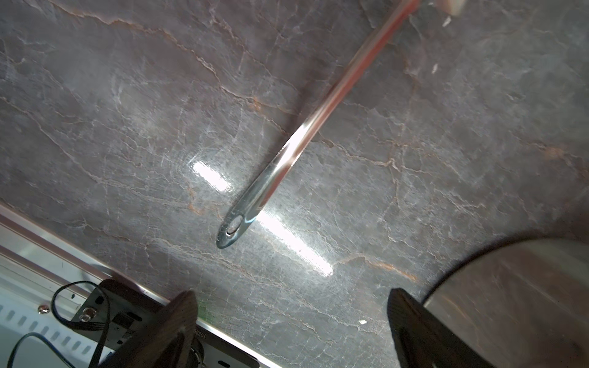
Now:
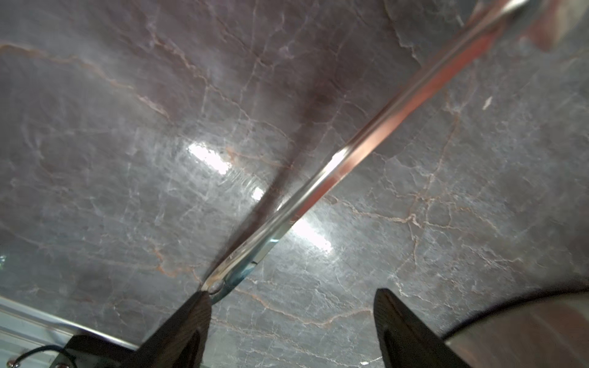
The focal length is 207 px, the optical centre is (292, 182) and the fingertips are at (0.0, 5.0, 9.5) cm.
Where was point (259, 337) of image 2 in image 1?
[268, 285]
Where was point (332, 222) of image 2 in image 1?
[330, 164]
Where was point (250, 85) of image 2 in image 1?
[273, 51]
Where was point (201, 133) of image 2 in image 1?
[236, 86]
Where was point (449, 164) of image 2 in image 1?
[415, 115]
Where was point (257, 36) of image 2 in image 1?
[279, 19]
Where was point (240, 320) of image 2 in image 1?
[252, 265]
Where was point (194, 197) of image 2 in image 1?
[226, 138]
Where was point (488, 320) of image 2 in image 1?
[466, 267]
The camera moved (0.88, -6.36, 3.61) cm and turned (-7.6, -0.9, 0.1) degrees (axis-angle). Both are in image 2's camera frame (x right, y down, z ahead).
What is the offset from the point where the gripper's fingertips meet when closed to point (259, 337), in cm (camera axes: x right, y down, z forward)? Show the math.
Same point in image 1: (268, 285)
Lens distortion: small
Corrected for the turn = (268, 285) rotated by (7.6, 0.9, -0.1) degrees = (273, 253)
Disparity in y = 253 − 337 = -84 px
Pixels from centre = 253 − 182 = 71 px
Depth = (focal length × move down − pixels from centre × move ahead) / disparity = (207 × (-6.36) − 71 × 3.61) / (-84) = (-1316.52 − 256.31) / (-84) = -1572.83 / (-84) = 18.7 cm
Right of the camera ≈ -3.0 cm
Down from the camera ≈ 13.1 cm
From the fingertips = (right, down, depth) − fingertips = (-3.0, 13.1, 18.7) − (0.0, 5.0, 9.5) = (-3.0, 8.1, 9.2) cm
Would closing now pinch that exact spot? no
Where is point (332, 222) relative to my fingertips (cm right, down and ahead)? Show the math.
Same point in image 1: (330, 164)
Lens distortion: small
Corrected for the turn = (330, 164) rotated by (7.6, 0.9, -0.1) degrees = (334, 136)
Disparity in y = 136 − 222 = -86 px
Pixels from centre = 136 − 182 = -46 px
Depth = (focal length × move down − pixels from centre × move ahead) / disparity = (207 × (-6.36) − (-46) × 3.61) / (-86) = (-1316.52 − (-166.06)) / (-86) = -1150.46 / (-86) = 13.4 cm
Right of the camera ≈ 2.6 cm
Down from the camera ≈ 2.4 cm
From the fingertips = (right, down, depth) − fingertips = (2.6, 2.4, 13.4) − (0.0, 5.0, 9.5) = (2.6, -2.6, 3.9) cm
Would closing now pinch that exact spot? no
